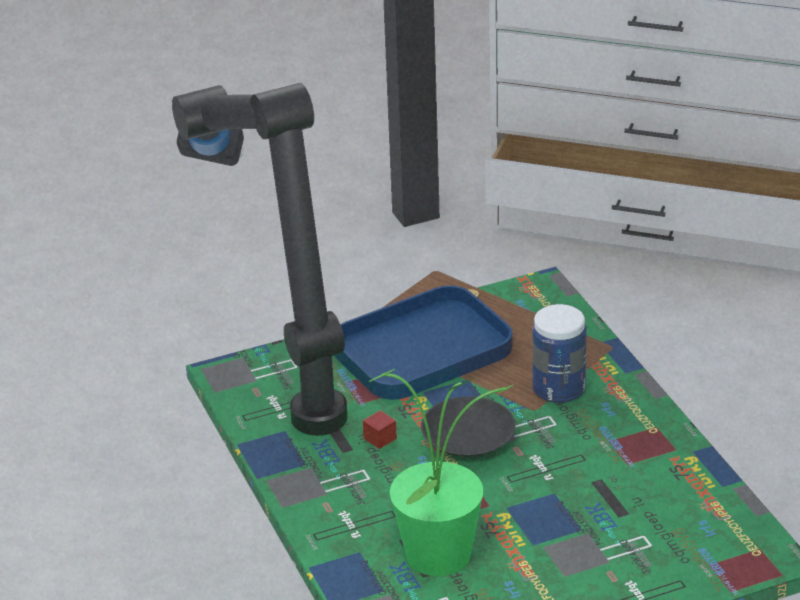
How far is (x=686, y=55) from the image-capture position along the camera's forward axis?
15.852 ft

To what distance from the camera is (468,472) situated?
3110 millimetres

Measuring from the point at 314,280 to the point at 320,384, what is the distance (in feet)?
0.58

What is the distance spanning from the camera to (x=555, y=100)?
5.00 metres

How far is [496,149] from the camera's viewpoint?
16.711 ft

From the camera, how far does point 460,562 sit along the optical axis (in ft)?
10.19

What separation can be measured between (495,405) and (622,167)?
185.0cm

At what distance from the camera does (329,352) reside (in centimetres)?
330.9

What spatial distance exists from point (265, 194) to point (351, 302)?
523mm

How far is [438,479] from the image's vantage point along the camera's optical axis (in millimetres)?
3065

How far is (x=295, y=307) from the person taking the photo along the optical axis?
10.768 ft

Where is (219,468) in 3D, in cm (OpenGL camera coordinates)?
(-37.2, -34.7, -456.0)

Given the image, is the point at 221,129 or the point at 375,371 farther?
the point at 375,371

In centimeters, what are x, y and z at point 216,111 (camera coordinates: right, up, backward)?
(-26.7, 27.4, -321.7)

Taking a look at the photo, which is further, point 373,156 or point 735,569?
point 373,156

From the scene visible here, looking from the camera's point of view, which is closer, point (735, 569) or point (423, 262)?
point (735, 569)

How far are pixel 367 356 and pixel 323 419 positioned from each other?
210 mm

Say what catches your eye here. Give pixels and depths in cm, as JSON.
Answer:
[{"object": "jar", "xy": [559, 354], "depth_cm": 336.4}, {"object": "cube", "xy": [379, 429], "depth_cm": 332.8}]
